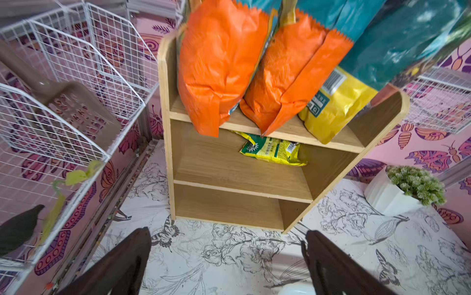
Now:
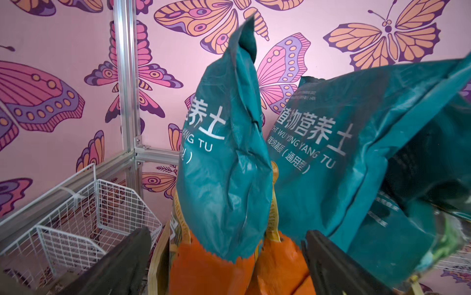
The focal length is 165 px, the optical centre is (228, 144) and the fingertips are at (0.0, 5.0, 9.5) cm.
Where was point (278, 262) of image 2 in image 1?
[289, 46]
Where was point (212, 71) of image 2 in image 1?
out of view
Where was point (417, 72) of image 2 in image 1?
out of view
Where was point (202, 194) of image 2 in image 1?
out of view
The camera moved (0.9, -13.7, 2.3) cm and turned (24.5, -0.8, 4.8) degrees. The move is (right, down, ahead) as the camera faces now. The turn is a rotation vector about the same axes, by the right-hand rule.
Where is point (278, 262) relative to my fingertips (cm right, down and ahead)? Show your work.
Same point in image 1: (289, 46)
Lens distortion: small, but non-square pixels can throw off triangulation
Estimated depth ≈ 17.2 cm
Right of the camera ≈ 5.2 cm
Down from the camera ≈ 11.5 cm
From the fingertips = (right, down, depth) - fingertips = (5.2, 11.5, 17.2) - (0.0, 5.0, 9.5) = (5.2, 6.5, 7.7) cm
Would closing now pinch that exact spot? no
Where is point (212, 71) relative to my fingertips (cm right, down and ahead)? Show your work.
Same point in image 1: out of view, so can't triangulate
Estimated depth ≈ 14.9 cm
Right of the camera ≈ -1.4 cm
Down from the camera ≈ -6.2 cm
From the fingertips = (right, down, depth) - fingertips = (-1.4, -6.2, 14.9) - (0.0, 5.0, 9.5) = (-1.4, -11.2, 5.4) cm
Would closing now pinch that exact spot? no
